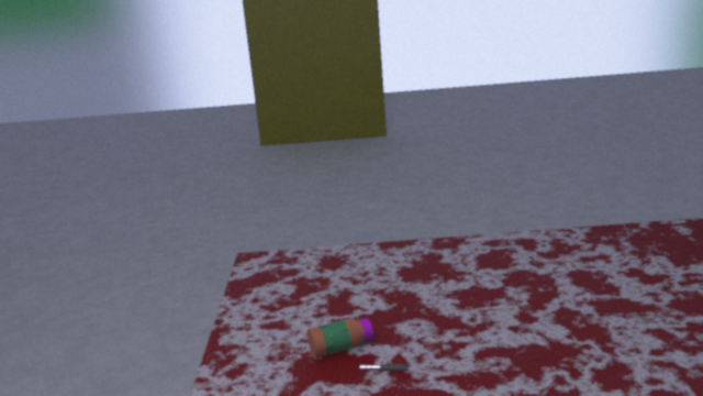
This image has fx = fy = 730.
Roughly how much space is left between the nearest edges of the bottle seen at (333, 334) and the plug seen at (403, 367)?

0.043m

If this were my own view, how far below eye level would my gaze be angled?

20 degrees

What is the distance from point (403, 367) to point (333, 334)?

0.112m

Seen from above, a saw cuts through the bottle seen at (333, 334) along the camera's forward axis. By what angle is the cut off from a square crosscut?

20 degrees

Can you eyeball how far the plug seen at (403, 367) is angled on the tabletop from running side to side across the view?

8 degrees

